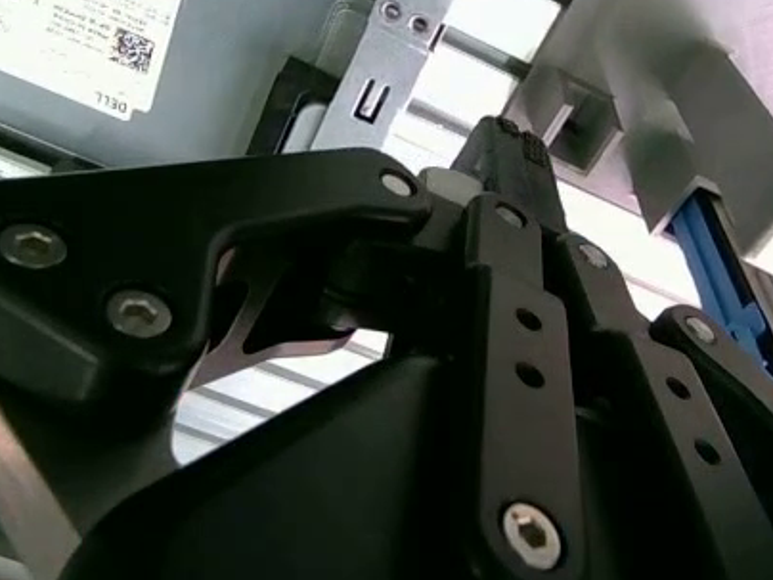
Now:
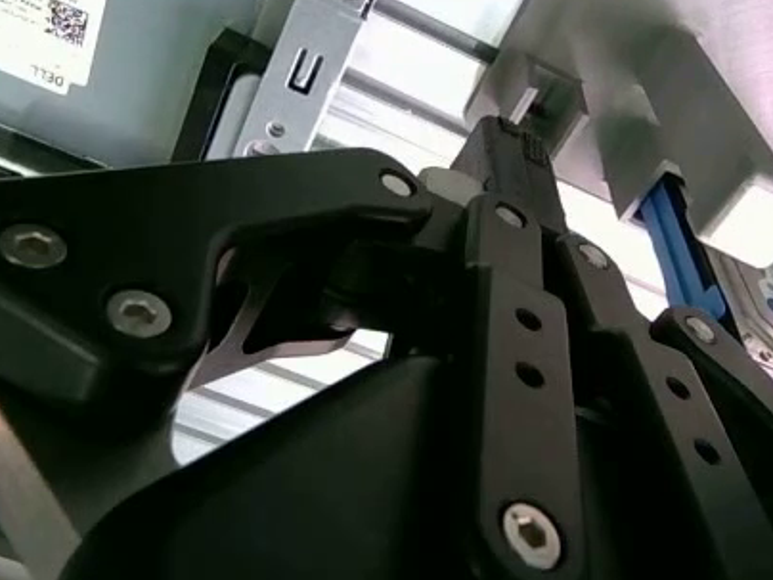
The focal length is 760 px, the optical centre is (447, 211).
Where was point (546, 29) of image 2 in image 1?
[579, 46]
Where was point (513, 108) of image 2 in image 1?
[548, 125]
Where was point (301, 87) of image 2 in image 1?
[367, 116]
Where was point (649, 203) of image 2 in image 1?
[681, 218]
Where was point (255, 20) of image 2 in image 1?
[319, 49]
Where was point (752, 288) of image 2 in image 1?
out of view
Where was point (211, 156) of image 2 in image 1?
hidden
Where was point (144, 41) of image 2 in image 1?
[208, 69]
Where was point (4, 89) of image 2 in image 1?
[68, 114]
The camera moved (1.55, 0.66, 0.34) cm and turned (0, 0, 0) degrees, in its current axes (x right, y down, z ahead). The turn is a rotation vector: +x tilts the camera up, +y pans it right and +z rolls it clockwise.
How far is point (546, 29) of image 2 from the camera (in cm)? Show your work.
In image 1: (579, 46)
Lens distortion: small
Without the rotation = (579, 46) rotated by (0, 0, 0) degrees = (579, 46)
Disparity in x = 579 - 546 = 33 px
Pixels from centre = 579 - 447 = 132 px
Depth = (focal length * move right - pixels from centre * move ahead) / disparity = (760 * 1.55 - 132 * 0.34) / 33 = (1178 - 44.88) / 33 = 1133.12 / 33 = 34.3 cm
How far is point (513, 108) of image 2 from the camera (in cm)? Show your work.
In image 1: (548, 125)
Lens distortion: small
Without the rotation = (548, 125) rotated by (0, 0, 0) degrees = (548, 125)
Disparity in x = 548 - 513 = 35 px
Pixels from centre = 548 - 447 = 101 px
Depth = (focal length * move right - pixels from centre * move ahead) / disparity = (760 * 1.55 - 101 * 0.34) / 35 = (1178 - 34.34) / 35 = 1143.66 / 35 = 32.7 cm
